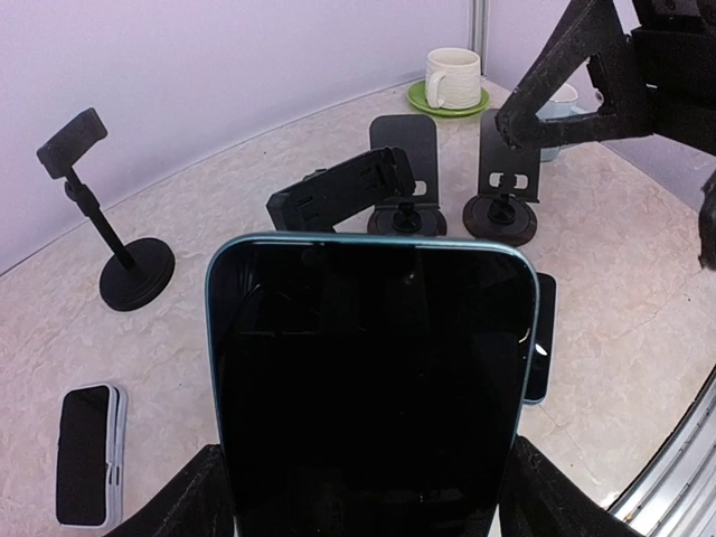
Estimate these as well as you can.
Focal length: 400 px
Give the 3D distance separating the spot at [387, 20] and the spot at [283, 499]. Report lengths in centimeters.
Around 77.1 cm.
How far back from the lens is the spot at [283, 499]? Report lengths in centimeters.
Close to 8.7 cm.
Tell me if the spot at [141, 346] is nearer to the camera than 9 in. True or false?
false
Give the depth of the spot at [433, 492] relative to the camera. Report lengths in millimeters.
I'd say 84 mm.
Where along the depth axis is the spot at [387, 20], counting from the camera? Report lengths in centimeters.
64.5 cm from the camera.
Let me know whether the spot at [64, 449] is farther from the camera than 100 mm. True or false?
true
